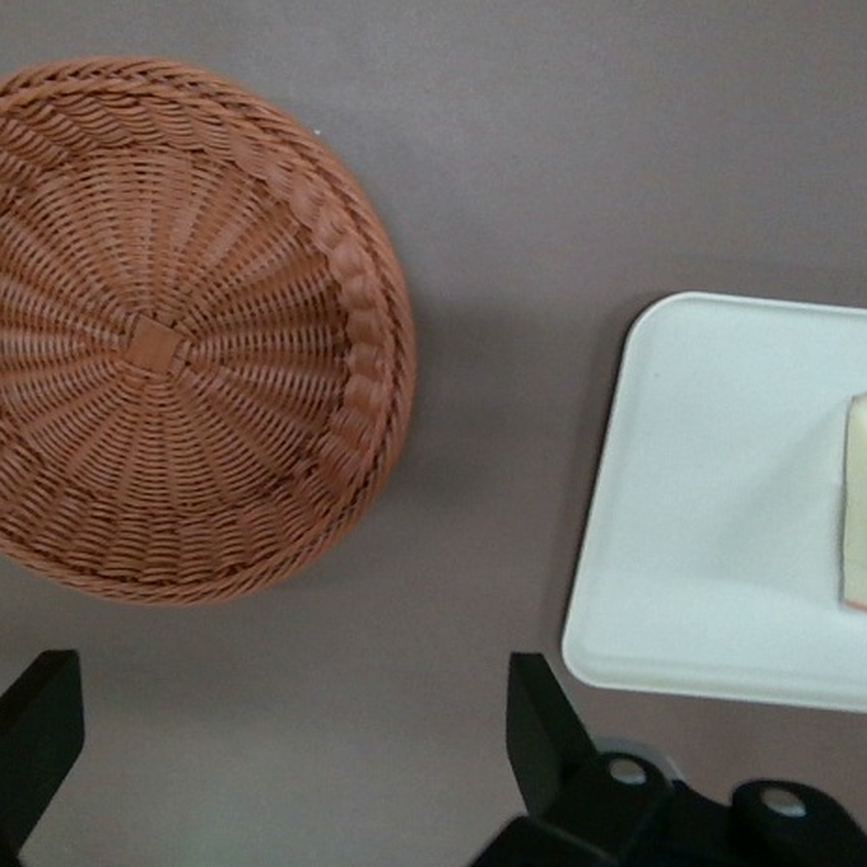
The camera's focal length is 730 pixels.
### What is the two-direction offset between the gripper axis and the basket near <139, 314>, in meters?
left by 0.109 meters; up by 0.074 meters

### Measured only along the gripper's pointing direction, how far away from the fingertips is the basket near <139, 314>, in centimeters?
around 26.4 centimeters

